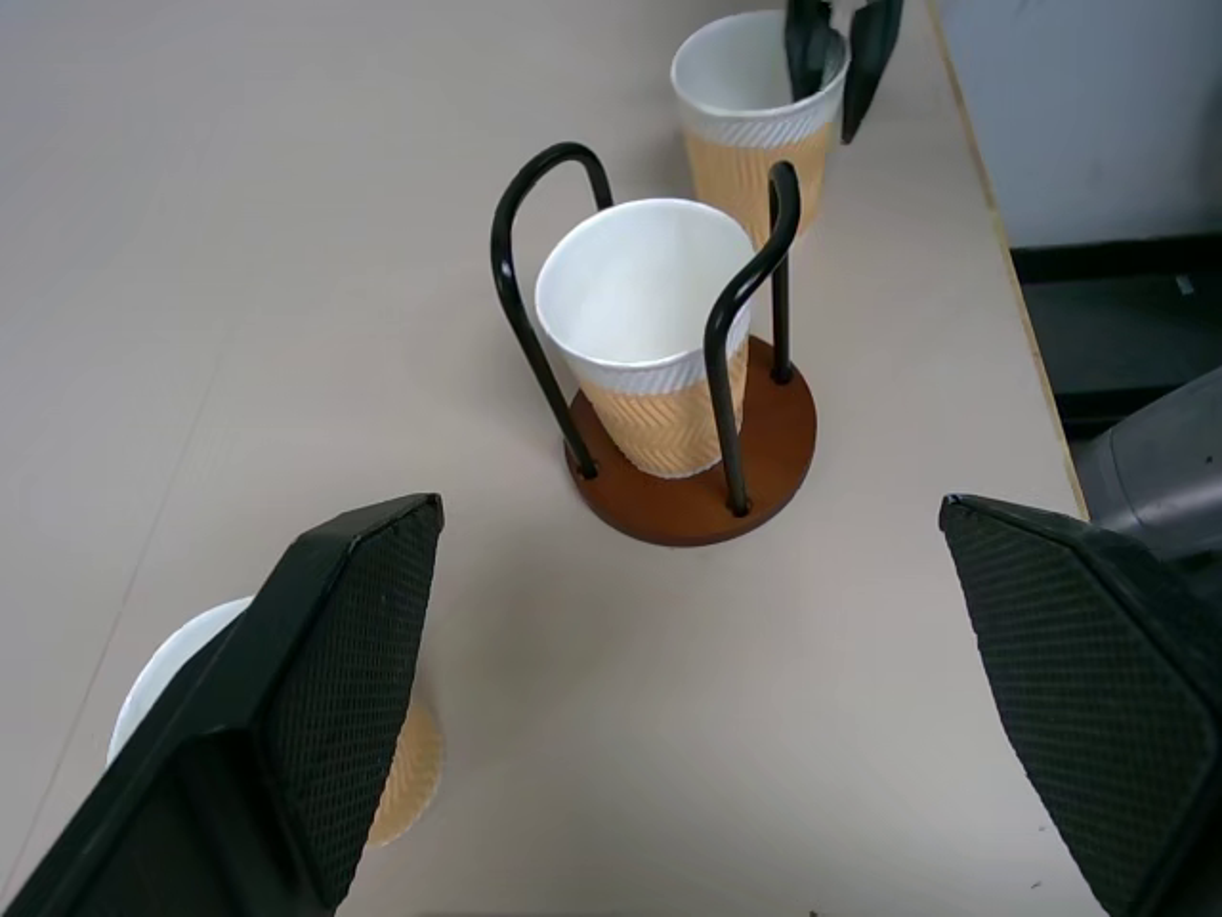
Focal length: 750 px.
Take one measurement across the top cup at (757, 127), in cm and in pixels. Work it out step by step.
Actual size ≈ 6.5 cm
Opposite edges: (679, 109), (830, 144)
Size in the image = √((830 − 679)² + (144 − 109)²) = 155 px
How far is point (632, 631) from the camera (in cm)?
28.4
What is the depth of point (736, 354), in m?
0.238
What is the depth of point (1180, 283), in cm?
109.8
